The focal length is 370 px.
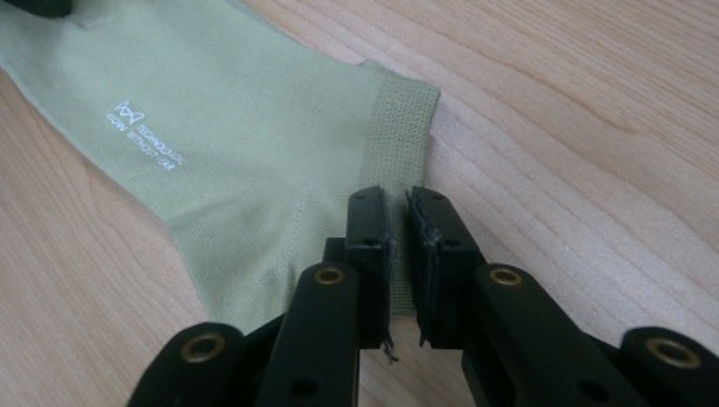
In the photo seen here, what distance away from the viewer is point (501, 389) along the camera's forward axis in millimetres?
62

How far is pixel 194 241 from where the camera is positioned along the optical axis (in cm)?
10.1

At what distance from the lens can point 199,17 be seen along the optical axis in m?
0.135

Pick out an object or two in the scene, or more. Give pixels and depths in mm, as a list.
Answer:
- ribbed cuff (402, 119): 100 mm
- sock (255, 128): 115 mm

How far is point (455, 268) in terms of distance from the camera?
0.075m

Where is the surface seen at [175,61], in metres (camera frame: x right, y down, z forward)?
(-0.065, -0.051, 0.130)

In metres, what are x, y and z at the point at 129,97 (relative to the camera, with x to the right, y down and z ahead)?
(-0.080, -0.037, 0.127)

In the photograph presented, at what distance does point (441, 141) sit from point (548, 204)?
0.128ft

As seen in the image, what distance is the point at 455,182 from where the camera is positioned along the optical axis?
0.119 meters

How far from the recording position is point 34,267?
0.410 ft

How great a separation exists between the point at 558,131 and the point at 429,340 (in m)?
0.084

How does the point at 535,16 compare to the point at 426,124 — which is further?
the point at 535,16

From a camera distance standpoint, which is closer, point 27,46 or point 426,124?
point 426,124

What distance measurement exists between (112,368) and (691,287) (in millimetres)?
172

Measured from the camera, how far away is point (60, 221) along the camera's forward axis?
0.426 feet

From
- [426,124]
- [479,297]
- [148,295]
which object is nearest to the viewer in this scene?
[479,297]

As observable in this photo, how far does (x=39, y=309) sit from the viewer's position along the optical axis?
0.120 metres

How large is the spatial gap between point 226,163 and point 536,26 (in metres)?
0.119
